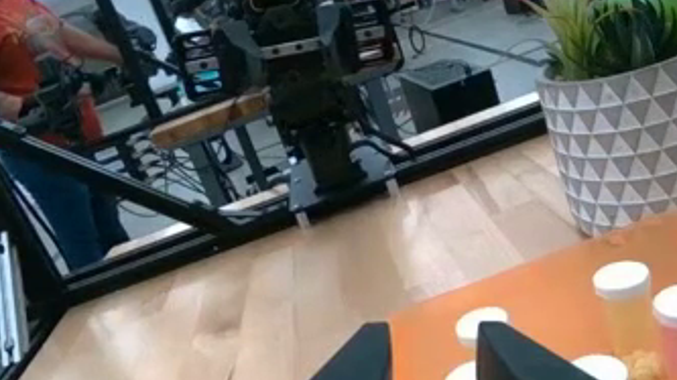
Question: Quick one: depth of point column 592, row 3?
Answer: 44.5 cm

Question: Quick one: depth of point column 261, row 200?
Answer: 84.6 cm

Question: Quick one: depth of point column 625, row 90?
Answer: 41.5 cm

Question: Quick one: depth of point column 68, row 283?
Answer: 79.5 cm

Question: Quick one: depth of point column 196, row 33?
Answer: 56.8 cm

